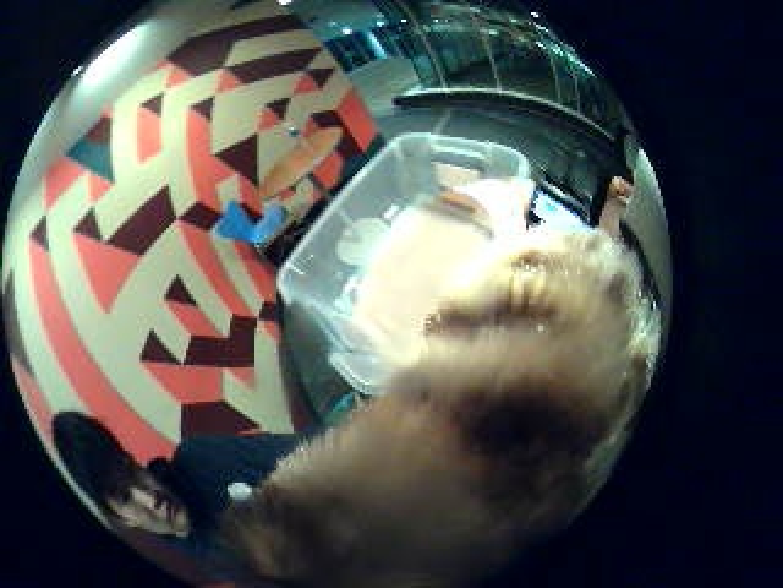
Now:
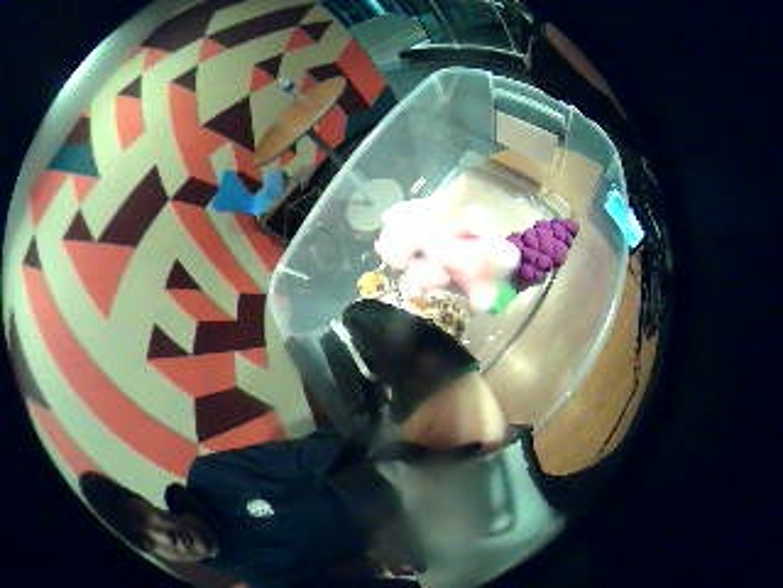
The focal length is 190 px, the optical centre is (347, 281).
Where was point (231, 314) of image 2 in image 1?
[223, 333]
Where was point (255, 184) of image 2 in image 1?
[256, 216]
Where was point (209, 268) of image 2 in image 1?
[207, 287]
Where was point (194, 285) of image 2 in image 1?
[191, 301]
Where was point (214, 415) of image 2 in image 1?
[199, 423]
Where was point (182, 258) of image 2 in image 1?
[183, 274]
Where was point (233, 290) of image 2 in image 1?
[228, 311]
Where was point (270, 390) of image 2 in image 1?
[255, 409]
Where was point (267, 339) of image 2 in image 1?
[256, 361]
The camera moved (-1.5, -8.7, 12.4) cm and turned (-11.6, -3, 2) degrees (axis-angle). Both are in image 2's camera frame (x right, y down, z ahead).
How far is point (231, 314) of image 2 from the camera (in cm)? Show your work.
Same point in image 1: (223, 333)
Lens distortion: too large to triangulate
Estimated depth ≈ 131.7 cm
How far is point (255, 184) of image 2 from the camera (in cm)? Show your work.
Same point in image 1: (256, 216)
Lens distortion: too large to triangulate
Estimated depth ≈ 186.1 cm
